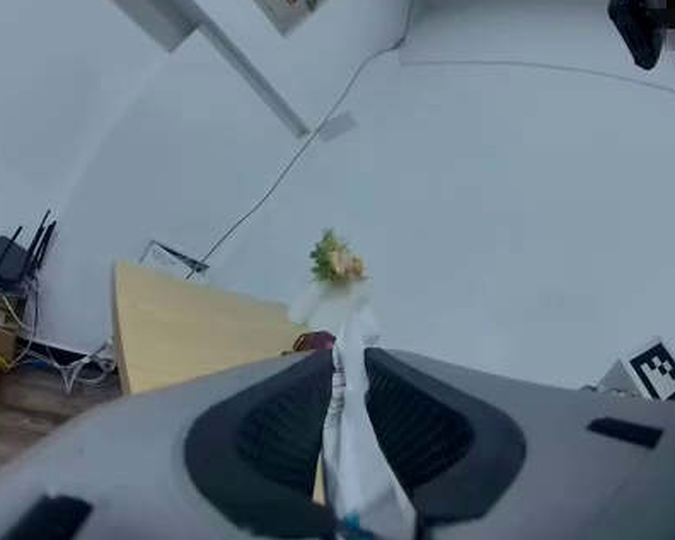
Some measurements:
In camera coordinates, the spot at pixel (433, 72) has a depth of 988 mm.
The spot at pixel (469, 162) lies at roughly 771 mm from the camera.
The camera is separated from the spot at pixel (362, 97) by 1112 mm.
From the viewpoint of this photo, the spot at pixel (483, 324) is 620 mm away.
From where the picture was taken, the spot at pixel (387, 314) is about 770 mm away.
